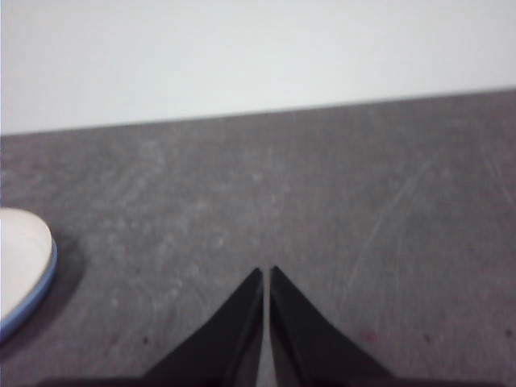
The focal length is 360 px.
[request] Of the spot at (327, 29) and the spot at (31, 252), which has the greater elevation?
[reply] The spot at (327, 29).
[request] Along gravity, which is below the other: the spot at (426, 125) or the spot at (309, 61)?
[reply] The spot at (426, 125).
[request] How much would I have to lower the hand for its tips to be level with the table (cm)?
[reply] 12.9 cm.
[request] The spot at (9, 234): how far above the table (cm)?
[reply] 2.2 cm.
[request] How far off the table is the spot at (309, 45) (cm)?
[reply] 11.1 cm.
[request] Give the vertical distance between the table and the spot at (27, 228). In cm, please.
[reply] 3.0 cm.
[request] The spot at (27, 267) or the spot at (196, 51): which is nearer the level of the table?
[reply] The spot at (27, 267).
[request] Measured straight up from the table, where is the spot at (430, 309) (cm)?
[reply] 0.0 cm.
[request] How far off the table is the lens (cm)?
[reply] 21.7 cm.
